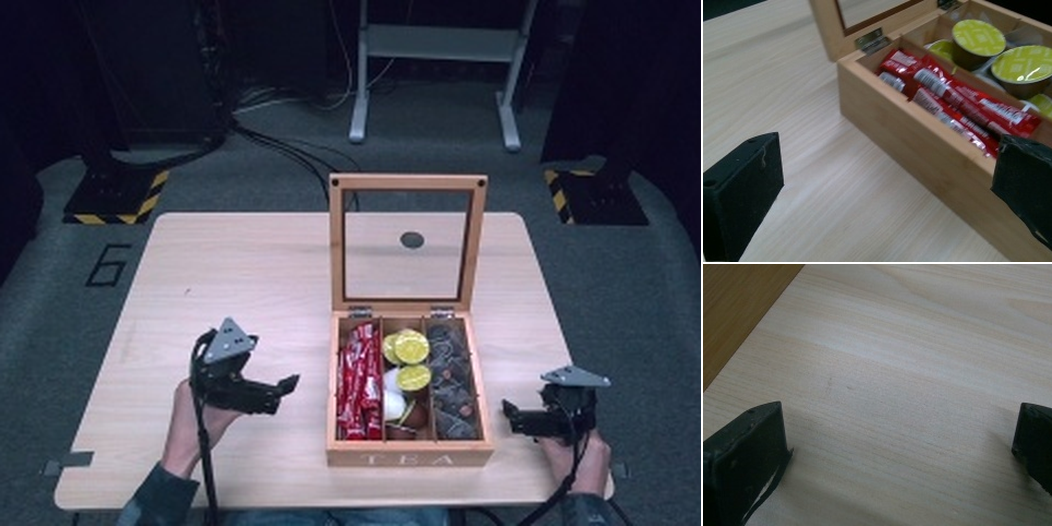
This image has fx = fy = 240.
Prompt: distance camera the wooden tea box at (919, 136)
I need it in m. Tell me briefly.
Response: Estimated at 0.193 metres.

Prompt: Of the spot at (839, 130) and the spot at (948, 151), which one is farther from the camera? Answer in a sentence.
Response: I think the spot at (839, 130).

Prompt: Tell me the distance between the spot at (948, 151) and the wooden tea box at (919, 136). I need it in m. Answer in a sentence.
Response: The distance is about 0.027 metres.

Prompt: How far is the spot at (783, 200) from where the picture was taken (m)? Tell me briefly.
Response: Approximately 0.212 metres.

